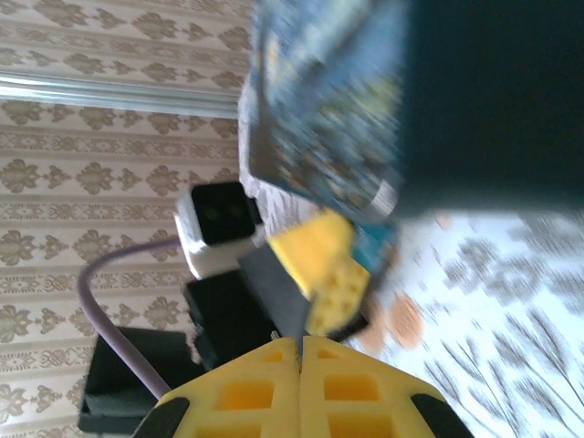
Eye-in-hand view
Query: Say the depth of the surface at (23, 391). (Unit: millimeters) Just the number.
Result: 655
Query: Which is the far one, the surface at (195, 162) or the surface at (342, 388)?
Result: surface at (195, 162)
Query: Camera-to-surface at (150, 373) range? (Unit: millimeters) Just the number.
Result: 213
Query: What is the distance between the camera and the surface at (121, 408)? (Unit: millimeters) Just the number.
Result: 218
